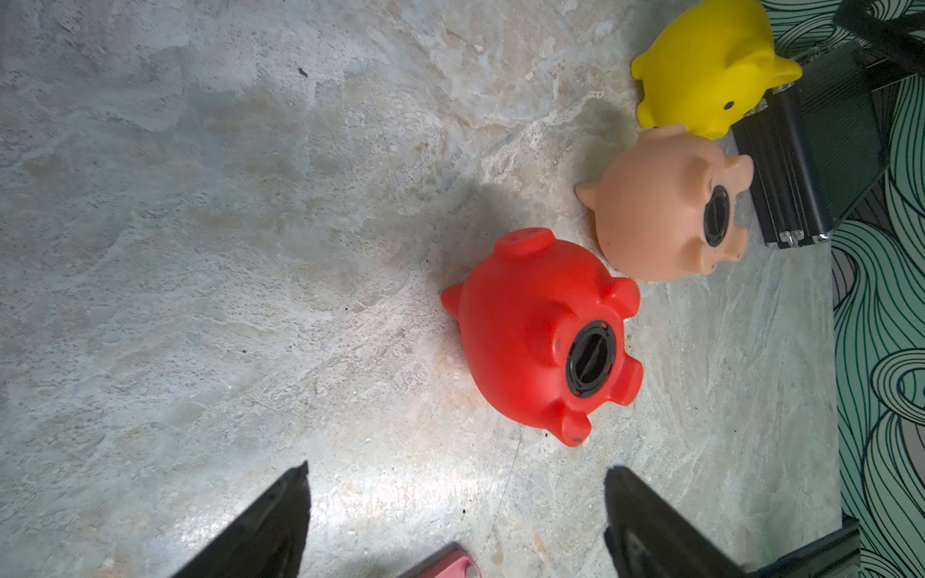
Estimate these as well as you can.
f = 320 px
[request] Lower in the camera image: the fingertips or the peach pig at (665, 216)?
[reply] The fingertips
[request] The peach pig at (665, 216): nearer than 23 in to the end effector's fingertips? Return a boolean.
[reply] True
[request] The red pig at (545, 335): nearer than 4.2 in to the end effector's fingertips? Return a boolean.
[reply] True
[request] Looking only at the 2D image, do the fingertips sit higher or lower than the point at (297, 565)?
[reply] Higher
